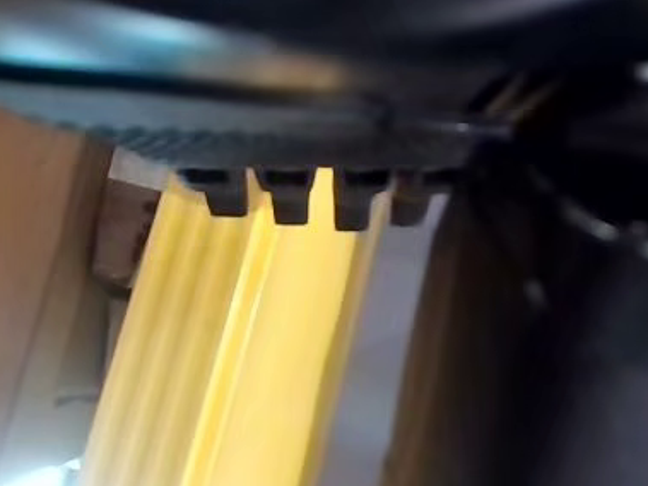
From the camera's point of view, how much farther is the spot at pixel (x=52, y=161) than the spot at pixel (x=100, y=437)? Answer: 23.6 cm
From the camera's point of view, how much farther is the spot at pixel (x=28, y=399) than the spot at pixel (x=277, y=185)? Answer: 31.4 cm
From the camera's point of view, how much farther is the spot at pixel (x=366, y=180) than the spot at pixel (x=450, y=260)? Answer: 4.3 cm
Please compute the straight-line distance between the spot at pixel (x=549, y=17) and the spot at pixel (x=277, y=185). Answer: 7.9 cm
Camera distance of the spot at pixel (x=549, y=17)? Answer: 4.5 cm
